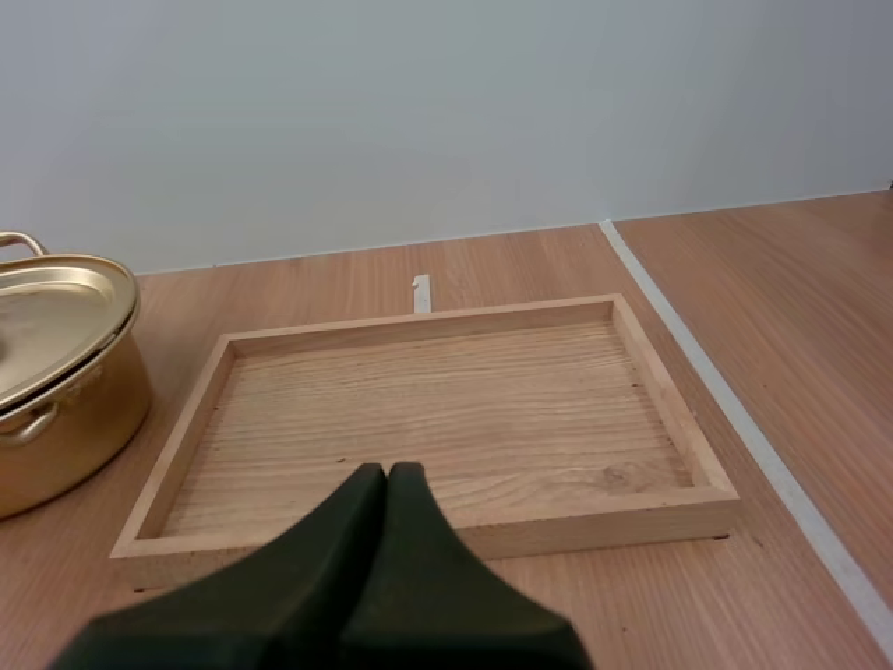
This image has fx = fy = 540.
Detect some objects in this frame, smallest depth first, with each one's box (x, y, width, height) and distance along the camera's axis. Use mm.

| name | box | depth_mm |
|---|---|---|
| gold metal pot | [0, 232, 151, 286] | 256 |
| wooden tray | [112, 295, 628, 293] | 280 |

